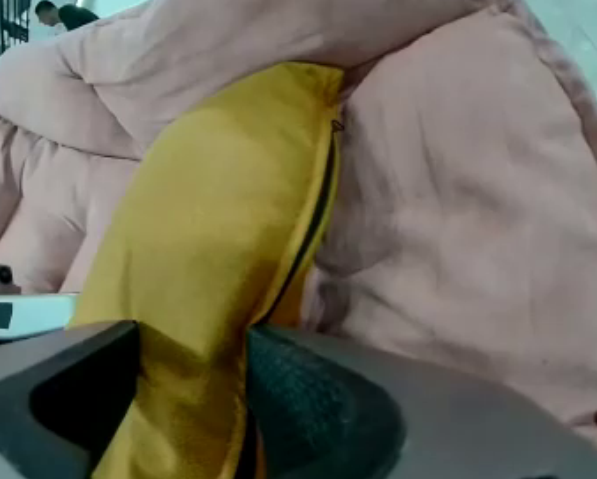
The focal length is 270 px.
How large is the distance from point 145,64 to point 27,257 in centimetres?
34.1

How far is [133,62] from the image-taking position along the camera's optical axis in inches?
7.54

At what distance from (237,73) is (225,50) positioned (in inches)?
0.80

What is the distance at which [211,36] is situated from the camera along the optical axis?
0.508 feet

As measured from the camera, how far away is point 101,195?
0.30 m

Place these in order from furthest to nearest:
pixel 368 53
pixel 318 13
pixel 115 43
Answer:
1. pixel 115 43
2. pixel 368 53
3. pixel 318 13

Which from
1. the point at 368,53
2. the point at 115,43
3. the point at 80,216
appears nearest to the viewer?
the point at 368,53

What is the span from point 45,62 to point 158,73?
10.47 inches

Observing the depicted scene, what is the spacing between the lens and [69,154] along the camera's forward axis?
0.968ft

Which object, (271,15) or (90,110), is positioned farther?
(90,110)

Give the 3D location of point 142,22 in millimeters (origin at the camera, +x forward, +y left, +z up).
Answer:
(173, 137, 213)

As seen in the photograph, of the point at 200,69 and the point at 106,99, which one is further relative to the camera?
the point at 106,99

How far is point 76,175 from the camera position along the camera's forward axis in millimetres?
294

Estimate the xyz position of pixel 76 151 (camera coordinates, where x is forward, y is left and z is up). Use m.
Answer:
(0.299, 0.338, 0.131)

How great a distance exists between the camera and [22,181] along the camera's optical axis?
0.27 meters

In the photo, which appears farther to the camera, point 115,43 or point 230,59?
point 115,43

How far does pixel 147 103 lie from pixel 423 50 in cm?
26.3

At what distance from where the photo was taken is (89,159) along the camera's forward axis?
301 mm

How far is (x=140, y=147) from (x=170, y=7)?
0.725 ft

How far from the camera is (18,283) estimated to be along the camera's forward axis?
25.2cm

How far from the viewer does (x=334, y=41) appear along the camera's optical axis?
0.15 meters

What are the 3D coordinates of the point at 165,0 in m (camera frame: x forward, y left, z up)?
(0.138, 0.090, 0.188)

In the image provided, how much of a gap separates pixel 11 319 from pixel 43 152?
1.156ft
